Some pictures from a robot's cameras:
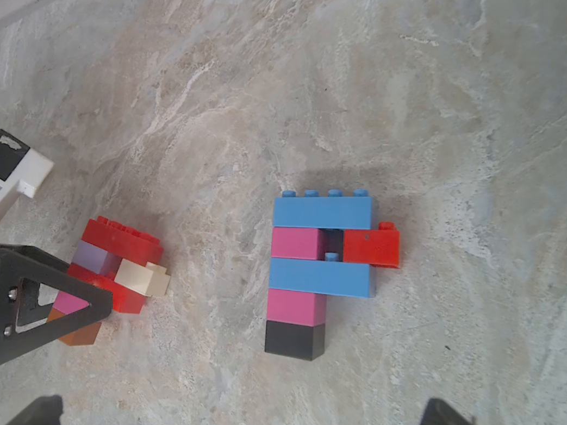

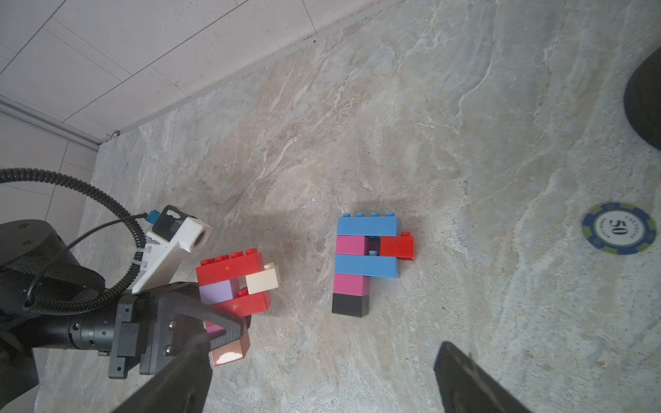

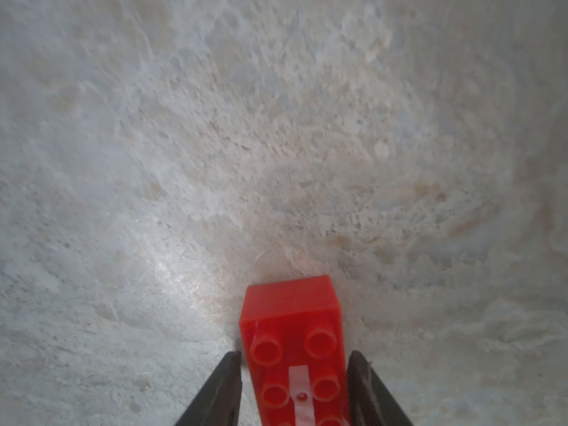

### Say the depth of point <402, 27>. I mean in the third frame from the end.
0.28 metres

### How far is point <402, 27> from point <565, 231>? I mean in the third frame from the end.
0.16 metres

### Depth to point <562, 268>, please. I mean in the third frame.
0.09 metres

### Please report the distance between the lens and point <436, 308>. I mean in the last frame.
0.09 metres

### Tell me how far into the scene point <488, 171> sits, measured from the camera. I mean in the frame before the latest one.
0.24 metres

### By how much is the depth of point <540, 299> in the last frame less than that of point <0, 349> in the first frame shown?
0.13 metres

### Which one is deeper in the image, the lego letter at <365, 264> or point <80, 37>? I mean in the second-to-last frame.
Point <80, 37>

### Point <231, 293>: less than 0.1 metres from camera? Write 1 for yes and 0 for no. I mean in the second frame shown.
0

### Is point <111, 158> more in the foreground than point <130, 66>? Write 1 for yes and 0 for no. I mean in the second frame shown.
0

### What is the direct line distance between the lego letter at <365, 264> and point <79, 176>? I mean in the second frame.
0.88 metres

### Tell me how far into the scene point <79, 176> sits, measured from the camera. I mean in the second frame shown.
0.68 metres

